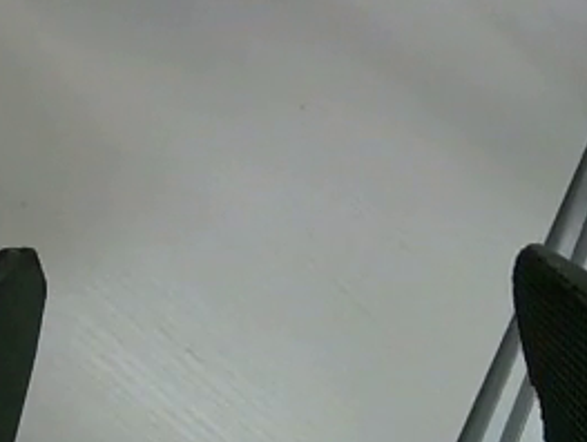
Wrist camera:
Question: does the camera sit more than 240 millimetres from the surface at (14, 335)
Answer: No.

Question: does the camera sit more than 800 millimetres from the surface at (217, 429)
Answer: No.

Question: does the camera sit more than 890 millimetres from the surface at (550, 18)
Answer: No.

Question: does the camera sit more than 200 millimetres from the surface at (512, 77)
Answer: Yes.

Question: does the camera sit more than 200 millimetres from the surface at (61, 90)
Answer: Yes.

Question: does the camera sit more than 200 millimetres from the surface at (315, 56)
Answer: Yes.

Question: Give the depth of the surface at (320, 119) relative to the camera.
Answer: Around 444 millimetres.

